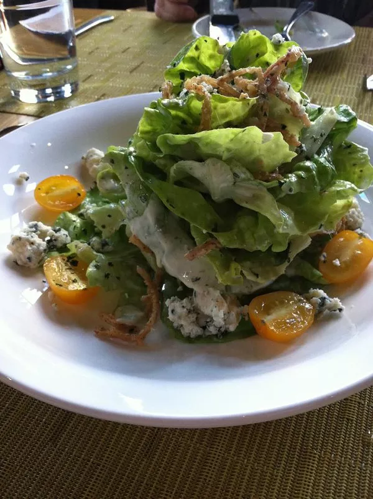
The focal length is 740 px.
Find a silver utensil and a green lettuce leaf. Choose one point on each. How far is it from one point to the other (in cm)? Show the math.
Silver utensil: at (93, 23), depth ≈ 69.2 cm
Green lettuce leaf: at (230, 147), depth ≈ 34.1 cm
Gap in the image plane ≈ 19.7 cm
Depth gap = 69.2 − 34.1 = 35.1 cm
Distance = √(gap in the image plane² + depth gap²) = √(19.7² + 35.1²) = 40.3 cm
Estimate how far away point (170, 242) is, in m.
0.362
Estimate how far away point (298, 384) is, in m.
0.308
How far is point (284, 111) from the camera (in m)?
0.360
